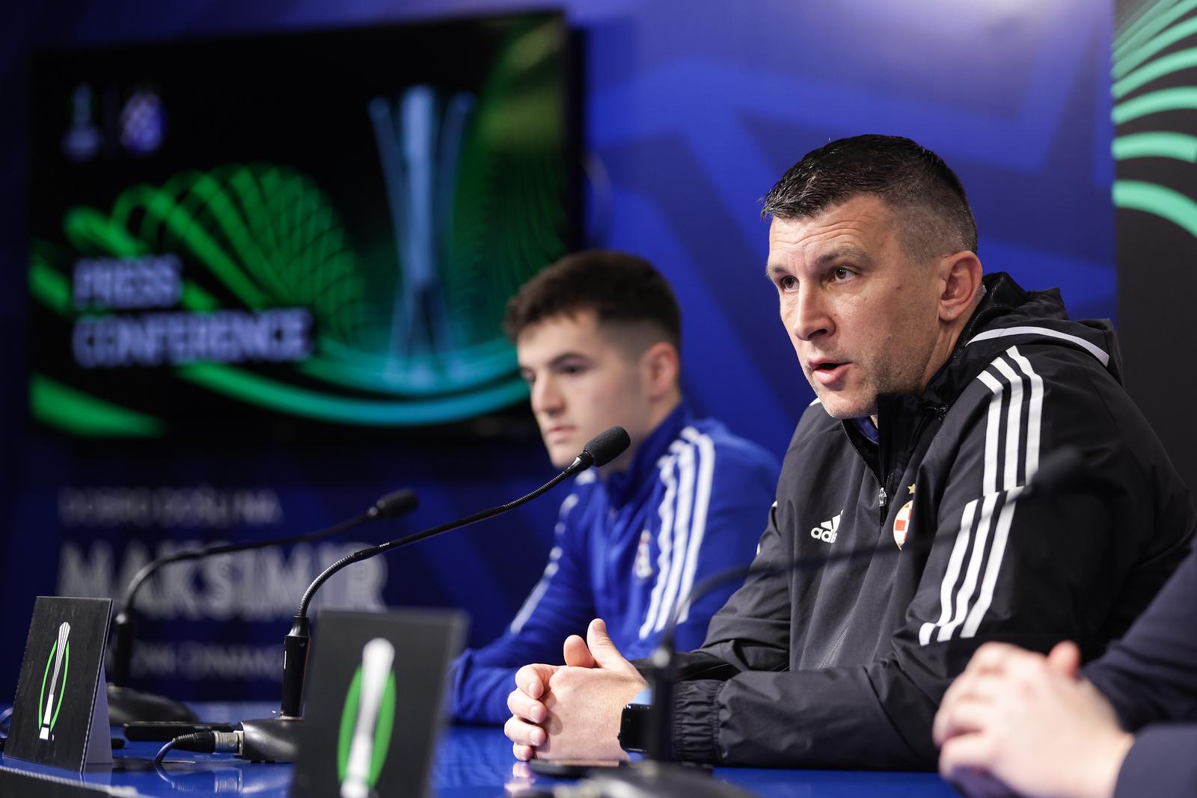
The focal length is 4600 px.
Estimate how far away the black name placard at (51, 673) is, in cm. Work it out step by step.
Edges: (59, 596), (58, 767)
Actual span parallel to the image plane ≈ 15.8 cm
Span in the image = √((59 − 58)² + (767 − 596)²) = 171 px
Depth = focal length × actual span ÷ span in the image = 4600 × 15.8 ÷ 171 = 425.0 cm
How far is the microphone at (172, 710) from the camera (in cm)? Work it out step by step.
Edges: (165, 721), (406, 488)
Actual span parallel to the image plane ≈ 33.9 cm
Span in the image = √((406 − 165)² + (721 − 488)²) = 335 px
Depth = focal length × actual span ÷ span in the image = 4600 × 33.9 ÷ 335 = 465.5 cm
